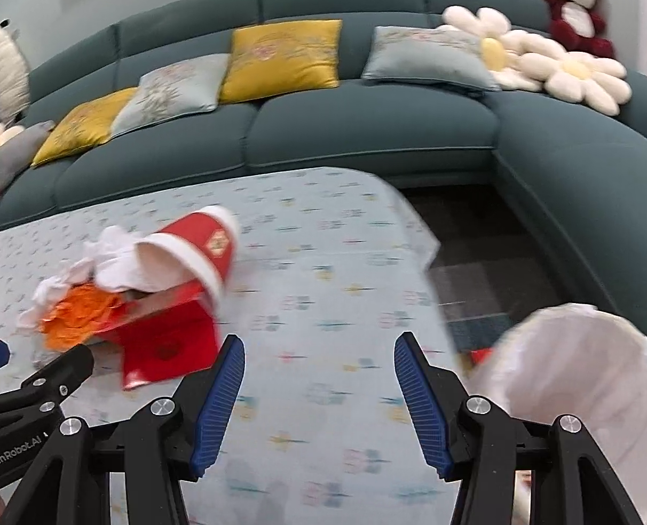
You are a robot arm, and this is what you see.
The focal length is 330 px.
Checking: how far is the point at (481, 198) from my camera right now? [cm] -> around 110.3 cm
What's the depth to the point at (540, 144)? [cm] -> around 61.3 cm
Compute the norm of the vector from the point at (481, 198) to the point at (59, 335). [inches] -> around 48.7 in
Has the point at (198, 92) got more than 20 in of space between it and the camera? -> yes
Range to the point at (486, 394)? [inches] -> around 8.5 in
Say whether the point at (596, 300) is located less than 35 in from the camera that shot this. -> yes
